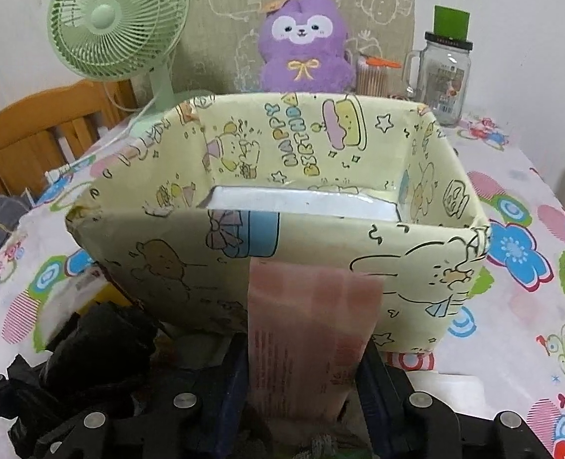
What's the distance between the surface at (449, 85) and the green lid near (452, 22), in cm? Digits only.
9.8

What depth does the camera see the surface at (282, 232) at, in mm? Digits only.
108

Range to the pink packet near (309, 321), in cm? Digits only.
9.3

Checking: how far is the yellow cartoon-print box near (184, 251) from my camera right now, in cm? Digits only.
12.0

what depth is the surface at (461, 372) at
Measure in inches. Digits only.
5.7

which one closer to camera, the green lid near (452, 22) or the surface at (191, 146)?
surface at (191, 146)

